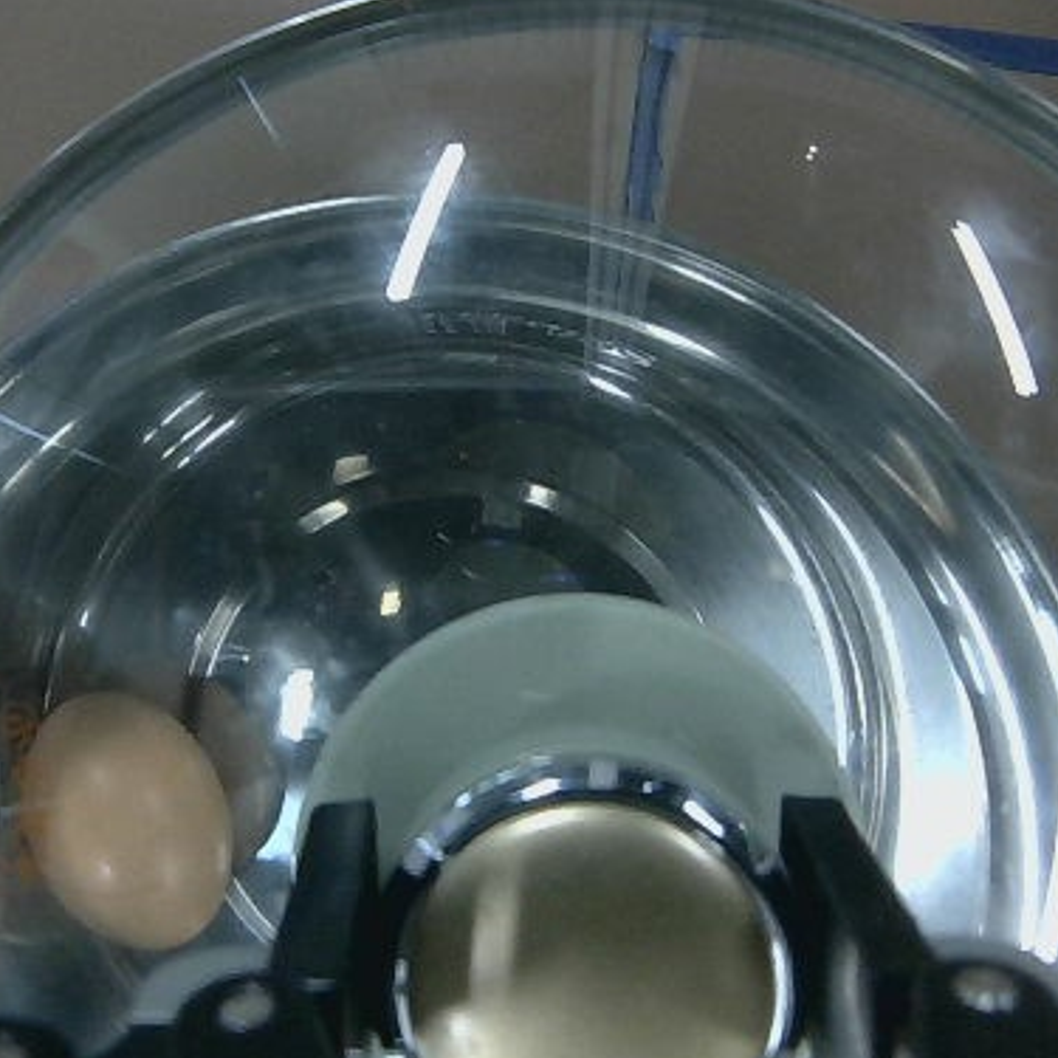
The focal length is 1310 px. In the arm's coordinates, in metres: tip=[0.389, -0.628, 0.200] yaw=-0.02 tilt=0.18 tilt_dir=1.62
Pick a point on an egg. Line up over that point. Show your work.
Egg: pixel (122, 802)
Going straight down, the gripper lands at: (573, 872)
Error right in the image ≈ -0.076 m
Error up in the image ≈ -0.007 m (measured parallel to the ground, though from here the point appears above the landing spot)
Image right, in the arm's axes = (cos(yaw), sin(yaw)) = (cos(-0.02), sin(-0.02)) = (1.000, -0.020)
Image up, in the arm's axes = (-sin(yaw), cos(yaw)) = (0.020, 1.000)
Move = error right × image right + error up × image up = -0.076 × (1.000, -0.020) + (-0.007) × (0.020, 1.000) = (-0.076, -0.005) m
Target = tip + move = (0.389, -0.628) + (-0.076, -0.005) = (0.313, -0.633) m
Distance to move = √((-0.076)² + (-0.005)²) = 0.076 m
Lined up before the move (within 0.02 m)? 0.076 ≥ 0.02, so no
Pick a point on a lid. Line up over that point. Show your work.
Lid: pixel (701, 300)
Going straight down, the gripper lands at: (573, 872)
Error right in the image ≈ 0.026 m
Error up in the image ≈ 0.078 m
Image right, in the arm's axes = (cos(yaw), sin(yaw)) = (cos(-0.02), sin(-0.02)) = (1.000, -0.020)
Image up, in the arm's axes = (-sin(yaw), cos(yaw)) = (0.020, 1.000)
Move = error right × image right + error up × image up = 0.026 × (1.000, -0.020) + 0.078 × (0.020, 1.000) = (0.028, 0.077) m
Target = tip + move = (0.389, -0.628) + (0.028, 0.077) = (0.417, -0.551) m
Distance to move = √(0.028² + 0.077²) = 0.082 m
Lined up before the move (within 0.02 m)? 0.082 ≥ 0.02, so no
